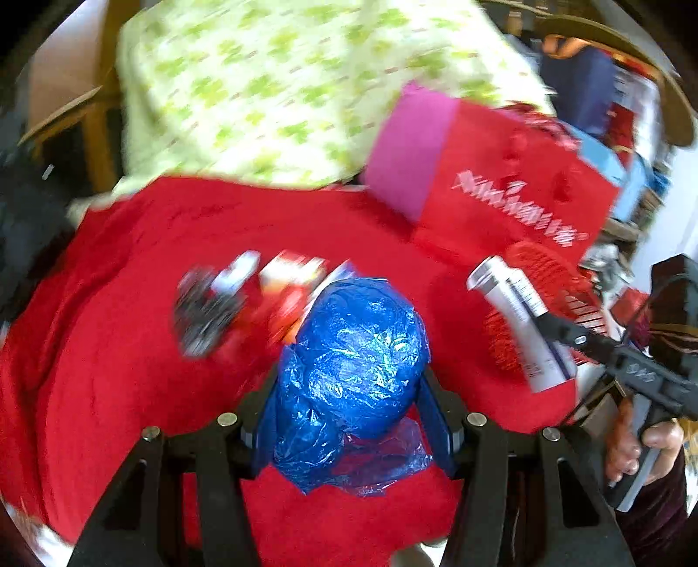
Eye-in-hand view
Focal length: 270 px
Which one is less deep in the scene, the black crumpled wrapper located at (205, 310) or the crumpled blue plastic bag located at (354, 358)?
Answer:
Weighing the black crumpled wrapper located at (205, 310) against the crumpled blue plastic bag located at (354, 358) for camera distance, the nearer is the crumpled blue plastic bag.
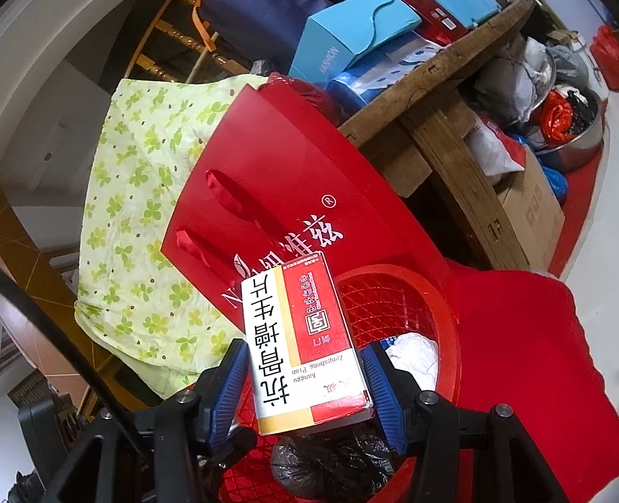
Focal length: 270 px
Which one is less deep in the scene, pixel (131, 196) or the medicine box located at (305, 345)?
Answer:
Weighing pixel (131, 196) against the medicine box located at (305, 345) for camera distance, the nearer is the medicine box located at (305, 345).
